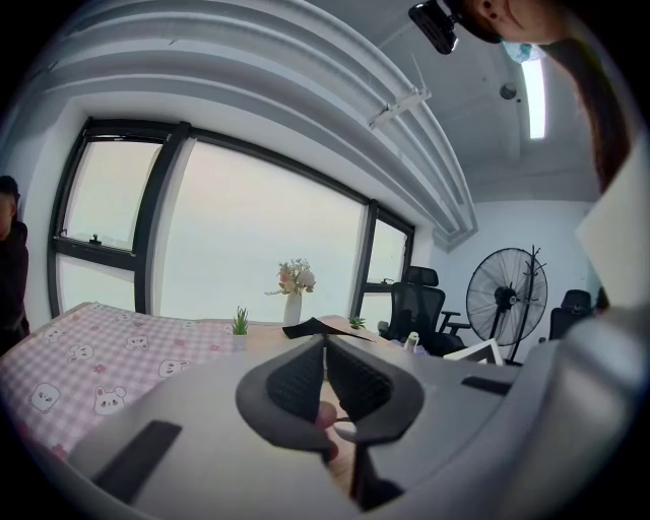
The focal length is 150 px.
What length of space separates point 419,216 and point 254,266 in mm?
1771

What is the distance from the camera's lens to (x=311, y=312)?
128.3cm

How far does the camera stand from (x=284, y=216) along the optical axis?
1.098 meters

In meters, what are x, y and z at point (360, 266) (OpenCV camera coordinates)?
(0.337, 0.064, 1.475)

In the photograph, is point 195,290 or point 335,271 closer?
point 195,290

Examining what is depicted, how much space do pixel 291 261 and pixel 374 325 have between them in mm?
1481

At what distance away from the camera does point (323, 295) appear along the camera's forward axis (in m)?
1.335

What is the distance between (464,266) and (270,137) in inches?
120.05

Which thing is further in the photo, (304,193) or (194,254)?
(304,193)

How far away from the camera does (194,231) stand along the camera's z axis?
30.97 inches

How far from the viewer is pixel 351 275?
1.496 m

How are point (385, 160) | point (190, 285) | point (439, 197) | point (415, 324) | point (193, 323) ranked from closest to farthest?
point (193, 323), point (190, 285), point (385, 160), point (415, 324), point (439, 197)

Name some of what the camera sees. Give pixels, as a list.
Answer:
- pedestal fan [506, 298]

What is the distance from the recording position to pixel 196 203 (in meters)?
0.772

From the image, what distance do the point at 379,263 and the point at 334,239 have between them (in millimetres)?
659

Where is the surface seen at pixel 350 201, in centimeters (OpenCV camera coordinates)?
(24.5, -56.7, 142.0)

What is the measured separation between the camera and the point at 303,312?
1241mm

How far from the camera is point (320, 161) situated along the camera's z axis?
39.52 inches
